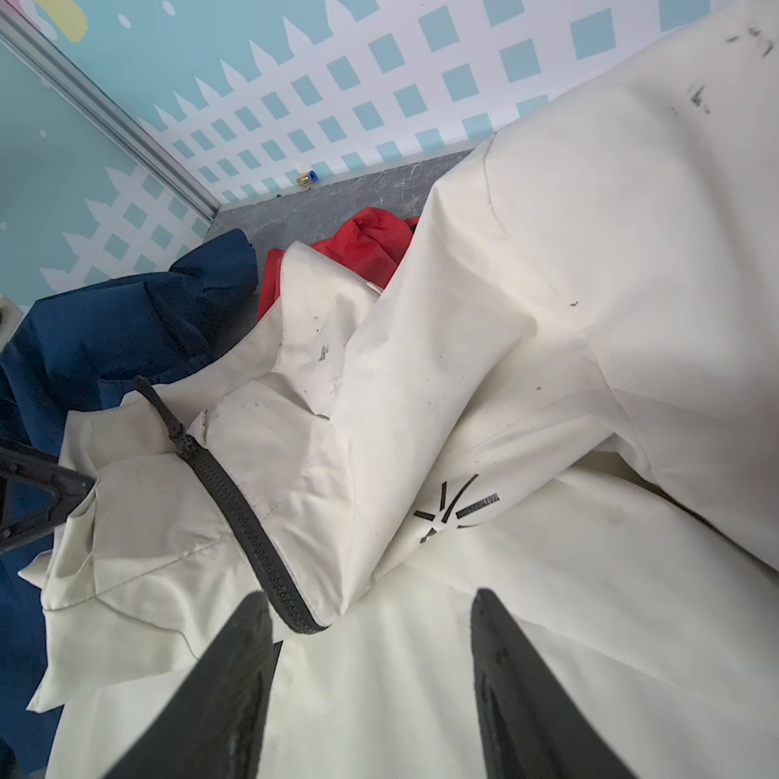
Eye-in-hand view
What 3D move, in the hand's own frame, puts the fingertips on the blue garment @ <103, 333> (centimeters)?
27.2 left, 7.0 down and 34.3 forward
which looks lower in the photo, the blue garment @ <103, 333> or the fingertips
The fingertips.
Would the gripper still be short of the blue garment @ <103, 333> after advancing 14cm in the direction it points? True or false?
True.
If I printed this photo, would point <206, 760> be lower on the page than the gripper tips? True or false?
True.
